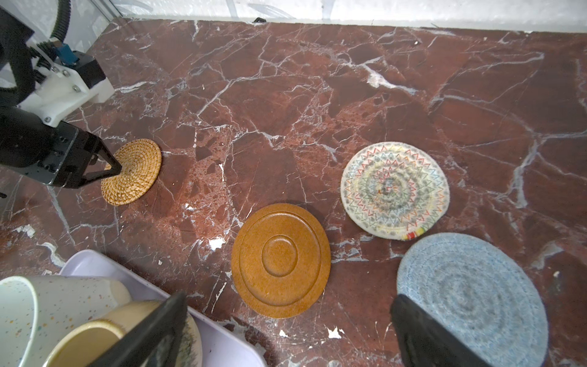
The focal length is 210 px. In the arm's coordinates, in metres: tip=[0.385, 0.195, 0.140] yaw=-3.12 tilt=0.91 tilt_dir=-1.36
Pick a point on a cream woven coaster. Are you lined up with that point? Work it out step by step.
Cream woven coaster: at (395, 190)
Where the gripper would land if lowered vertically: (315, 293)
Error right in the image ≈ 0.091 m
Error up in the image ≈ 0.095 m
Image right, in the arm's axes = (cos(yaw), sin(yaw)) = (cos(-3.12), sin(-3.12)) = (-1.000, -0.022)
Image up, in the arm's axes = (-sin(yaw), cos(yaw)) = (0.022, -1.000)
Move = error right × image right + error up × image up = 0.091 × (-1.000, -0.022) + 0.095 × (0.022, -1.000) = (-0.089, -0.097) m
Target = tip + move = (0.385, 0.195) + (-0.089, -0.097) = (0.296, 0.098) m
Distance to move = √((-0.089)² + (-0.097)²) = 0.132 m
Lined up (within 0.02 m)? 0.132 ≥ 0.02, so no
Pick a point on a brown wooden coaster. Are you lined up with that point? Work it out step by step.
Brown wooden coaster: at (280, 260)
Where the gripper would land if lowered vertically: (315, 293)
Error right in the image ≈ -0.036 m
Error up in the image ≈ 0.030 m
Image right, in the arm's axes = (cos(yaw), sin(yaw)) = (cos(-3.12), sin(-3.12)) = (-1.000, -0.022)
Image up, in the arm's axes = (-sin(yaw), cos(yaw)) = (0.022, -1.000)
Move = error right × image right + error up × image up = -0.036 × (-1.000, -0.022) + 0.030 × (0.022, -1.000) = (0.037, -0.029) m
Target = tip + move = (0.385, 0.195) + (0.037, -0.029) = (0.422, 0.166) m
Distance to move = √(0.037² + (-0.029)²) = 0.047 m
Lined up (within 0.02 m)? 0.047 ≥ 0.02, so no
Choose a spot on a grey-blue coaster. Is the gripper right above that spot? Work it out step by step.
Grey-blue coaster: at (470, 298)
Where the gripper would land if lowered vertically: (315, 293)
Error right in the image ≈ 0.133 m
Error up in the image ≈ -0.002 m
Image right, in the arm's axes = (cos(yaw), sin(yaw)) = (cos(-3.12), sin(-3.12)) = (-1.000, -0.022)
Image up, in the arm's axes = (-sin(yaw), cos(yaw)) = (0.022, -1.000)
Move = error right × image right + error up × image up = 0.133 × (-1.000, -0.022) + (-0.002) × (0.022, -1.000) = (-0.133, -0.001) m
Target = tip + move = (0.385, 0.195) + (-0.133, -0.001) = (0.252, 0.194) m
Distance to move = √((-0.133)² + (-0.001)²) = 0.133 m
Lined up (within 0.02 m)? 0.133 ≥ 0.02, so no
